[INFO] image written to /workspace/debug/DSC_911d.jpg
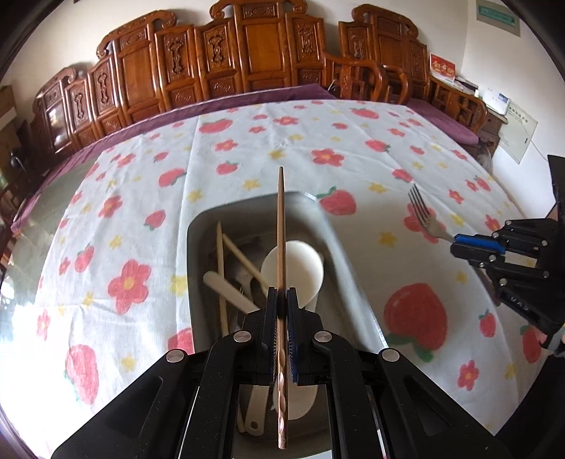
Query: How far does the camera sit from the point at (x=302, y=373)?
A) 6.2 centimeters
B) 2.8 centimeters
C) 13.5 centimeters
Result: A
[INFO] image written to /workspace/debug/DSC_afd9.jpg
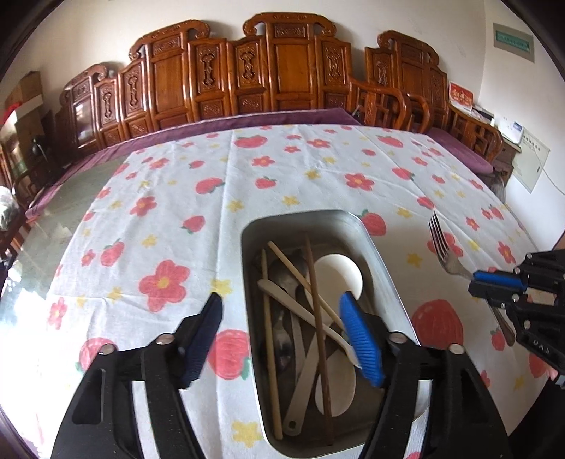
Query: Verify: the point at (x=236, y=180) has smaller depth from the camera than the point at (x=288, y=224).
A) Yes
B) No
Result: B
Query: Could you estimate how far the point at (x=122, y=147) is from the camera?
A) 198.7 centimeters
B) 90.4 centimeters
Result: B
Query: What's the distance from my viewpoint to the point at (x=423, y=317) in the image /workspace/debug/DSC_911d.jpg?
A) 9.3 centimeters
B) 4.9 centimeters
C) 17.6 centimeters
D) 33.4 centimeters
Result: C
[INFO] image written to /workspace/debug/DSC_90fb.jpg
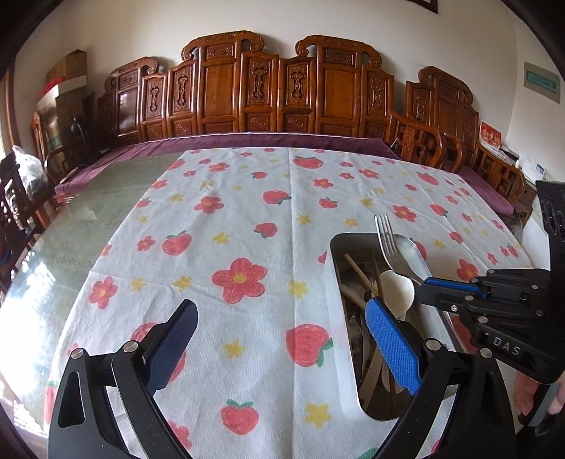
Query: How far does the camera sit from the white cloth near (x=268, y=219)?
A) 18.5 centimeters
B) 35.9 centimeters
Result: B
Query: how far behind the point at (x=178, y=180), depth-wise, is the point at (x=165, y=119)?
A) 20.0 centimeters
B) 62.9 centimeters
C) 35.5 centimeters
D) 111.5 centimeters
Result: B
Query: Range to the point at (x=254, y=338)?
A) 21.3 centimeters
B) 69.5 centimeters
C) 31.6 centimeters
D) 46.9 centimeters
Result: A
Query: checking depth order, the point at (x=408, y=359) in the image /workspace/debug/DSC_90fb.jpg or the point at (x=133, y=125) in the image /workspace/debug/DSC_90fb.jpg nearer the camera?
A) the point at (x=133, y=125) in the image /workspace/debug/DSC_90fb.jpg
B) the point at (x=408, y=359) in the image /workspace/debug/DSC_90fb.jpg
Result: B
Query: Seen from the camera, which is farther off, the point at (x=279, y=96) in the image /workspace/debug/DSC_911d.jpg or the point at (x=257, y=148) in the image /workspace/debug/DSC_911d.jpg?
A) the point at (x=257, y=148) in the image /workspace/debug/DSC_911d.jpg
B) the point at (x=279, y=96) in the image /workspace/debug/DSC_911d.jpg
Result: B
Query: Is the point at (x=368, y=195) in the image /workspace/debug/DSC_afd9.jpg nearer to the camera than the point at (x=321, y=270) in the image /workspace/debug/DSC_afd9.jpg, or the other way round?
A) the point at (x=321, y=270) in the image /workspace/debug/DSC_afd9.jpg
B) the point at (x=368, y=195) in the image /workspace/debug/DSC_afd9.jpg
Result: A
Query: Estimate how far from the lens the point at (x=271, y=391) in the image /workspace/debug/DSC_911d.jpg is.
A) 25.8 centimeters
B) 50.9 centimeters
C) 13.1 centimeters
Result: C
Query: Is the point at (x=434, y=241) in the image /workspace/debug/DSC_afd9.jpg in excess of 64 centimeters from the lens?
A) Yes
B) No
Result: B
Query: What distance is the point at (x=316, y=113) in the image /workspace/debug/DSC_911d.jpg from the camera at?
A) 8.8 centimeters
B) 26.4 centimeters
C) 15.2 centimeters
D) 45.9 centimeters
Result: D
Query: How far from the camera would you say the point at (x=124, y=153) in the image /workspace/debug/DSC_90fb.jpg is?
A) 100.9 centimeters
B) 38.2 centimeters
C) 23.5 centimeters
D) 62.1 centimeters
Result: A
